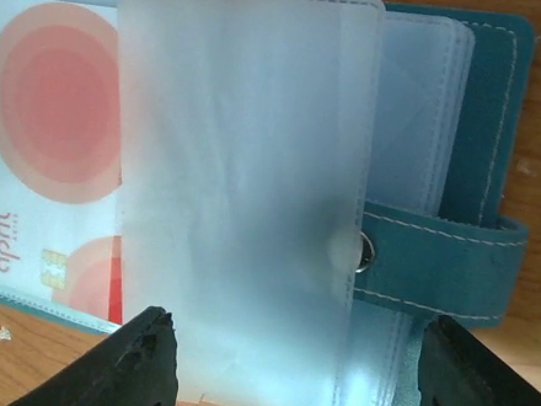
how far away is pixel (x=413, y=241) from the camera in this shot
approx. 0.096m
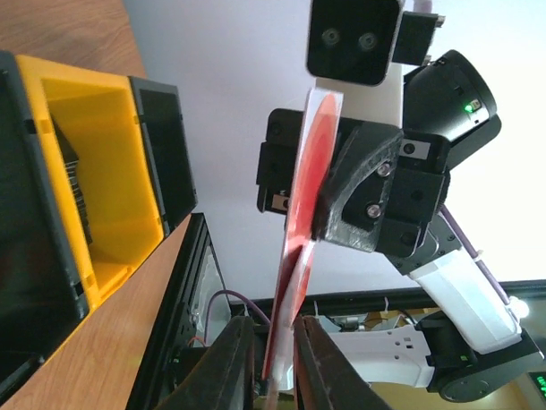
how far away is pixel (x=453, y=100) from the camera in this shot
approx. 0.233m
